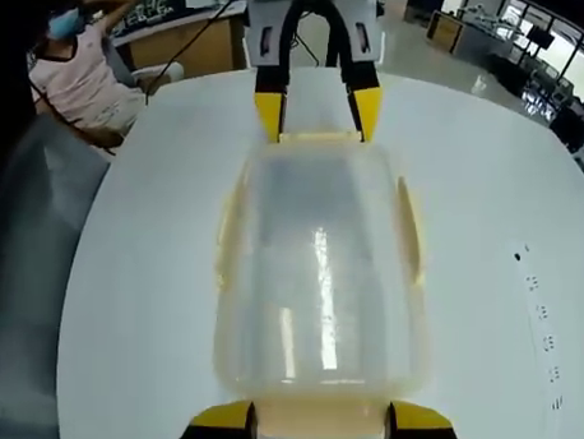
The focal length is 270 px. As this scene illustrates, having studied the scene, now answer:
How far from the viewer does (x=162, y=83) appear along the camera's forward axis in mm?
932

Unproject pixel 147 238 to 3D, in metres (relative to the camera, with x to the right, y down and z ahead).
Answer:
(-0.168, 0.014, 0.280)

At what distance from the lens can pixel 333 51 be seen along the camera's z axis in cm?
75.2

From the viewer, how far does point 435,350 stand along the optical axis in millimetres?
204

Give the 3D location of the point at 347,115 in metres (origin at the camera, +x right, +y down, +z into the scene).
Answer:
(0.087, -0.177, 0.421)

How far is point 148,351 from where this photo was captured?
8.08 inches

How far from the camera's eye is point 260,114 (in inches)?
8.05

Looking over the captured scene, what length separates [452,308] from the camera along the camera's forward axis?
228 mm

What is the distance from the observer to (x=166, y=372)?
195 mm

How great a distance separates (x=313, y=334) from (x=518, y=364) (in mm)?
250

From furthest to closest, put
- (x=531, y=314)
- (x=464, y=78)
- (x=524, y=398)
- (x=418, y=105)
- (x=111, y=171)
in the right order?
(x=464, y=78), (x=418, y=105), (x=111, y=171), (x=531, y=314), (x=524, y=398)

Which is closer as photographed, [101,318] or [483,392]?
[483,392]

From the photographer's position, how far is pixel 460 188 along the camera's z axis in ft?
1.089

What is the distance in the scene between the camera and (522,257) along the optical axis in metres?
0.266

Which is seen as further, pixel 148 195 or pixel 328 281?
pixel 148 195

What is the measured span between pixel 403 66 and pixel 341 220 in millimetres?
2935

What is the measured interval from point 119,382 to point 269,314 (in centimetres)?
17.8

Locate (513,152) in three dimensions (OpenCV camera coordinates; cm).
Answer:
(45.7, -17.3, 41.9)

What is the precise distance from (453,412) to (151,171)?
465mm

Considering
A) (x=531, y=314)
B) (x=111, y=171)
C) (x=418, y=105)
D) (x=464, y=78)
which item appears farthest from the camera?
(x=464, y=78)

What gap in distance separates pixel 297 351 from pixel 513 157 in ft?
1.842

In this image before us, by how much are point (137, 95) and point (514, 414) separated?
1.304 metres

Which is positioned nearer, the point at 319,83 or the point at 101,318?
the point at 101,318
